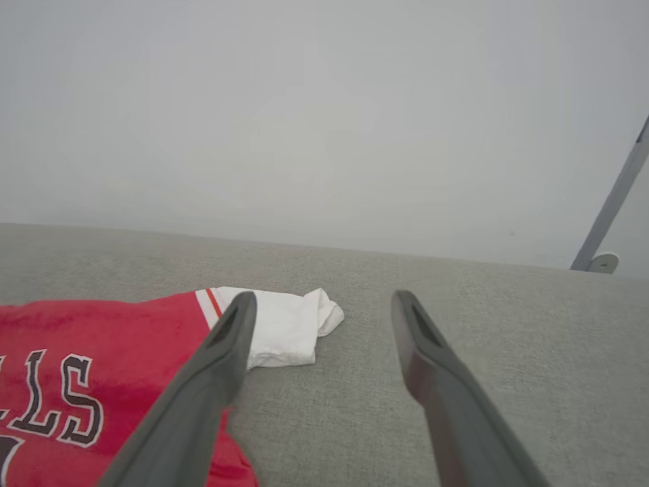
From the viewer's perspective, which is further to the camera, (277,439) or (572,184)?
(572,184)

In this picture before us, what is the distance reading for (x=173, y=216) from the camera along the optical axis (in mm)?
596

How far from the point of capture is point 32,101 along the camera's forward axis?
507 millimetres

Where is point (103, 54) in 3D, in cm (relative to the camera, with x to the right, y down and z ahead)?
(-30.6, -26.2, 45.1)

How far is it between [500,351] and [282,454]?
183 mm

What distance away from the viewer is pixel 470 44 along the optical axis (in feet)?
1.274

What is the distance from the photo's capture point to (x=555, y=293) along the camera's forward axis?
0.338m

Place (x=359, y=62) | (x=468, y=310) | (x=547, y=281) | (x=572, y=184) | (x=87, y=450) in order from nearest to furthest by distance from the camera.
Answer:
(x=87, y=450) < (x=468, y=310) < (x=547, y=281) < (x=359, y=62) < (x=572, y=184)

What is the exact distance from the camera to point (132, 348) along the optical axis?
23.4 cm

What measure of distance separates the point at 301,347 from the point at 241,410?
0.057 metres

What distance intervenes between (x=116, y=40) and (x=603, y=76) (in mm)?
609

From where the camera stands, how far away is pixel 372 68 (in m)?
0.417

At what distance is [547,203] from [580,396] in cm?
32.5

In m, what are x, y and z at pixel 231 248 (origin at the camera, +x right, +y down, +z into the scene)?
(-0.111, 0.006, 0.405)

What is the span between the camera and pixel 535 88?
1.323 feet

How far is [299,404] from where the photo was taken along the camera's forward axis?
0.230 meters

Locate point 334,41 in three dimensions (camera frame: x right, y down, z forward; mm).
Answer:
(13, -244, 406)

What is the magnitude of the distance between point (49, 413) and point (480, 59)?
0.515 metres

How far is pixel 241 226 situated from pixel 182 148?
0.156 metres

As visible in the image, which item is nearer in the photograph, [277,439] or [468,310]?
[277,439]

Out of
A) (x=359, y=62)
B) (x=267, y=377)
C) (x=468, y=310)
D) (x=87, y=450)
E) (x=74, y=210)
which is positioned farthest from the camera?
(x=74, y=210)

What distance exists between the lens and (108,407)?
20.6cm

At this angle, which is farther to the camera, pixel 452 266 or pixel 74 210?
pixel 74 210
